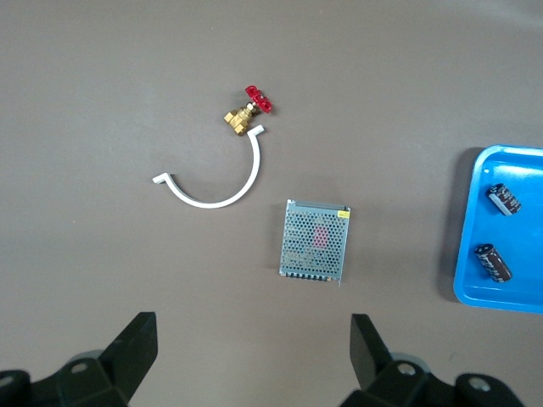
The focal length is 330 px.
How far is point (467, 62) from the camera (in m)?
0.523
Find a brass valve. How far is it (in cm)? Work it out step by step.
Location: (238, 119)
Edges: (230, 127), (262, 95)
Span in pixels = √((262 − 230)² + (127 − 95)²) = 45 px
True span ≈ 6.9 cm
Depth = focal length × true span ÷ span in pixels = 330 × 6.9 ÷ 45 = 50.6 cm
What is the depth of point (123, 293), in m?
0.580
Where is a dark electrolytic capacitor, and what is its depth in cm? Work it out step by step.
Location: (489, 256)
Edges: (481, 245), (505, 281)
Span in pixels = √((505 − 481)² + (281 − 245)²) = 43 px
True span ≈ 6.8 cm
Depth = focal length × true span ÷ span in pixels = 330 × 6.8 ÷ 43 = 52.2 cm
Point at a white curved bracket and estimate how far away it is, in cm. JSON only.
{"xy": [165, 177], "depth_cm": 53.2}
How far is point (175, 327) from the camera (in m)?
0.585
